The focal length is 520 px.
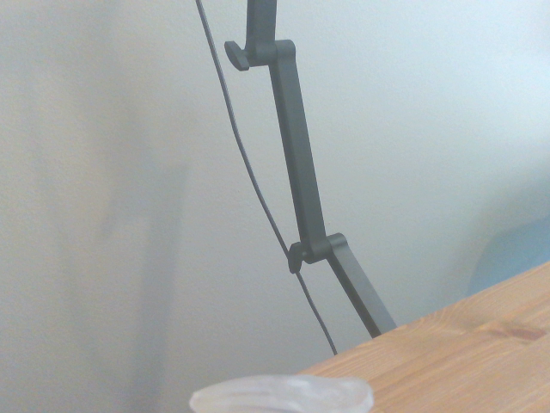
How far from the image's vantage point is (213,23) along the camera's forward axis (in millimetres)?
668

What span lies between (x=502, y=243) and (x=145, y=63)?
2.794ft

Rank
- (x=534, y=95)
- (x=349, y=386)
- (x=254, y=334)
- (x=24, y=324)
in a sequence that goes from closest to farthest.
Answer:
1. (x=349, y=386)
2. (x=24, y=324)
3. (x=254, y=334)
4. (x=534, y=95)

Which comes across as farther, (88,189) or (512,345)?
(88,189)

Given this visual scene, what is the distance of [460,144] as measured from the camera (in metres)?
0.976

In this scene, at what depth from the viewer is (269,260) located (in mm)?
798

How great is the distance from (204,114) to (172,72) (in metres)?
0.068

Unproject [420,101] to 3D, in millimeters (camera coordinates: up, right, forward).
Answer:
(191, 253, 894)

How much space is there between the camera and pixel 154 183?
0.677 m

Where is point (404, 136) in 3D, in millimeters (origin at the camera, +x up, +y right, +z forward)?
(131, 226, 896)

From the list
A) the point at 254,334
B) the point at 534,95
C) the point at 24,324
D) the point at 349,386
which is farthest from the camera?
the point at 534,95

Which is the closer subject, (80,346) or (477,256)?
(80,346)

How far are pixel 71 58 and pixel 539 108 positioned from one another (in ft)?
2.970

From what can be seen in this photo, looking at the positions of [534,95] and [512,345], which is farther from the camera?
[534,95]

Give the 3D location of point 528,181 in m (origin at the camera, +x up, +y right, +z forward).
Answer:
(0.067, 0.544, 1.117)

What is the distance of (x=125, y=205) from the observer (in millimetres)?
661

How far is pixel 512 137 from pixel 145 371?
820 millimetres

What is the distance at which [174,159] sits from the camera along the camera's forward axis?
685 mm

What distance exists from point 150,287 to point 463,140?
636 mm

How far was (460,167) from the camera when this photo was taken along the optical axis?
993 millimetres

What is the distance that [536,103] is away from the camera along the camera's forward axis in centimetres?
106.0

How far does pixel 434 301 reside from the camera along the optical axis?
106.4cm

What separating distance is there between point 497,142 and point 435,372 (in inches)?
28.45
